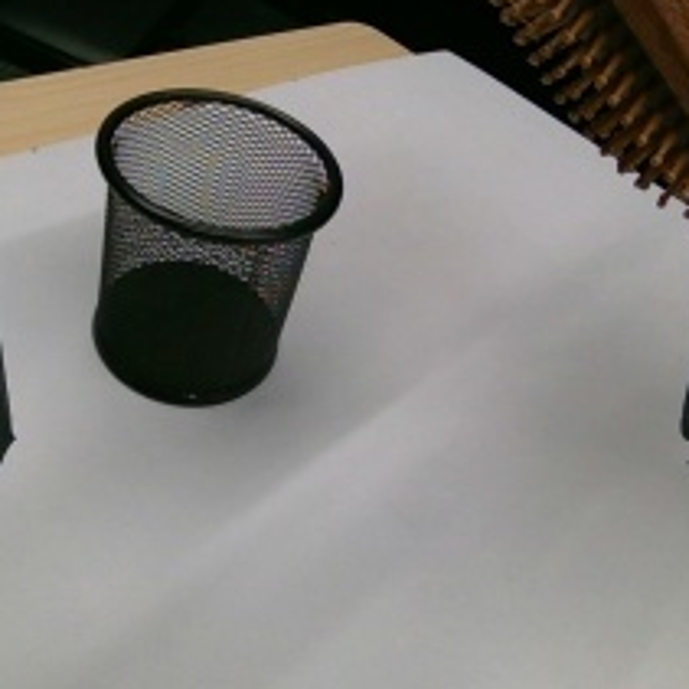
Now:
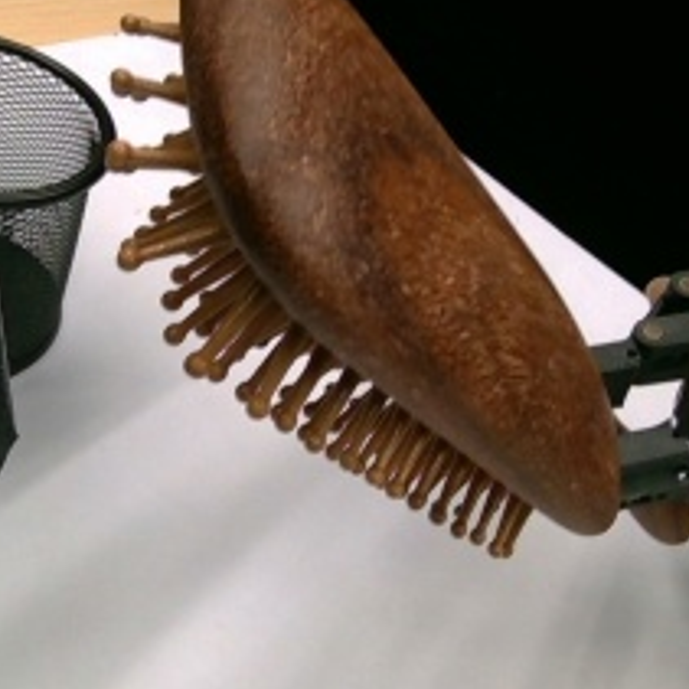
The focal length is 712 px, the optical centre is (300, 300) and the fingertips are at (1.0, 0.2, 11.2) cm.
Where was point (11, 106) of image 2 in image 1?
[247, 153]
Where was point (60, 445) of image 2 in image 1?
[278, 463]
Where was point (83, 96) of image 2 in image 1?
[308, 141]
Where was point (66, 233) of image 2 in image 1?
[291, 271]
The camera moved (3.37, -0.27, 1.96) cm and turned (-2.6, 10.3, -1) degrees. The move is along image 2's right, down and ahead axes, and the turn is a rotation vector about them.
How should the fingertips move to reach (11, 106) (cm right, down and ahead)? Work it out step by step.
Same point in image 1: (247, 153)
Lens distortion: small
Without the rotation = (247, 153) rotated by (2.6, -10.3, 1) degrees = (117, 112)
Parallax in x = 117 - 11 = 106 px
Pixels from centre = 117 - 300 = -183 px
Depth = (focal length * move right - pixels from centre * move ahead) / parallax = (712 * 3.37 - (-183) * 1.96) / 106 = (2399.44 - (-358.68)) / 106 = 2758.12 / 106 = 26.0 cm
Right of the camera = (x - centre x) * depth / focal length = (11 - 300) * 26.0 / 712 = -10.6 cm
Down from the camera = (y - centre y) * depth / focal length = (106 - 300) * 26.0 / 712 = -7.1 cm
Offset = (right, down, depth) - fingertips = (-10.6, -7.1, 26.0) - (1.0, 0.2, 11.2) = (-11.6, -7.3, 14.8) cm
Would closing now pinch that exact spot? no
